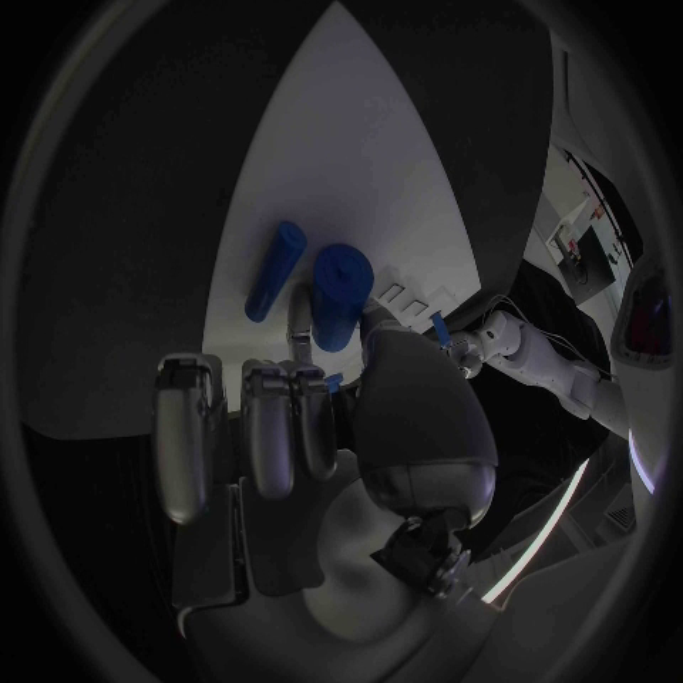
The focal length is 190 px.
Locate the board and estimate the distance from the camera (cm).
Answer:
(356, 158), 6.4 cm

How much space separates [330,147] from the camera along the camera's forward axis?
0.057 metres

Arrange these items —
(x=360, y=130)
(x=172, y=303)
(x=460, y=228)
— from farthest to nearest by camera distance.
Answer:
(x=460, y=228)
(x=172, y=303)
(x=360, y=130)

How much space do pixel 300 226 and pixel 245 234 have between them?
26 mm

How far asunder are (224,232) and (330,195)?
0.048m

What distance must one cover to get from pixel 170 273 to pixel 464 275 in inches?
10.72

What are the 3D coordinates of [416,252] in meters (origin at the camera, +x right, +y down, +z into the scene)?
(0.059, -0.052, 0.129)

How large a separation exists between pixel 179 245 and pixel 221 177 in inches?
1.29

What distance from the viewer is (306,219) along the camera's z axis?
0.080 m

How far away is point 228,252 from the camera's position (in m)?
0.078

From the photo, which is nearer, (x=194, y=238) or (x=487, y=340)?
(x=194, y=238)

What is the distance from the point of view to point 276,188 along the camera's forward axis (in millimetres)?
64

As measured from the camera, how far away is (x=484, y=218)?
12.7 cm

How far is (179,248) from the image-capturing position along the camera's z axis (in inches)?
2.54

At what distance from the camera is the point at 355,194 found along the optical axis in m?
0.077

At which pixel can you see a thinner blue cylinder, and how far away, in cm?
[273,272], 8.2 cm

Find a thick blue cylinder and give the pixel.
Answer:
[340, 298]

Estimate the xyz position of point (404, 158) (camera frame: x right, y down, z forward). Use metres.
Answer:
(0.031, -0.066, 0.069)

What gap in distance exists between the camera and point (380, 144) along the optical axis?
6.1cm
